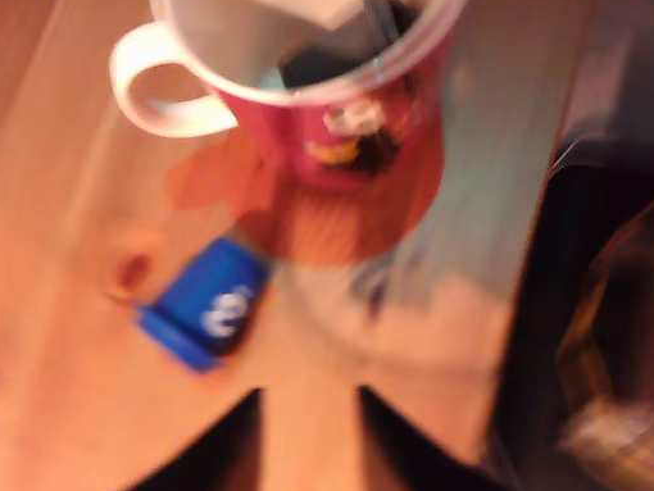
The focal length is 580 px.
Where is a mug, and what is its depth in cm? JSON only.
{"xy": [231, 21], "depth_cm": 19.0}
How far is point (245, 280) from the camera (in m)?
0.216
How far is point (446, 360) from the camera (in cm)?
20.0
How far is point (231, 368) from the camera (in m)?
0.217
